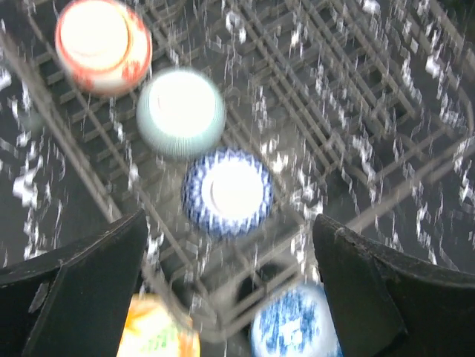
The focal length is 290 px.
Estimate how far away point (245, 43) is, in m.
0.408
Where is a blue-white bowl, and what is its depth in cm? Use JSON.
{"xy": [294, 331], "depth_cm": 36.2}
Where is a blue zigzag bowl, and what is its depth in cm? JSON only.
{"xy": [226, 191], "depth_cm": 31.2}
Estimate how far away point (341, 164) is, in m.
0.410
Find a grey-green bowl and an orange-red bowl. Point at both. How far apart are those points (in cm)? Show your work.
Grey-green bowl: pixel (180, 111), depth ≈ 31.3 cm
Orange-red bowl: pixel (103, 46), depth ≈ 30.2 cm
Gap across the image ≈ 10.3 cm
Depth gap = 31.3 - 30.2 = 1.1 cm
Straight-line distance = √(gap across the image² + depth gap²) = √(10.3² + 1.1²) = 10.4 cm
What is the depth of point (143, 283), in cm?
35.5
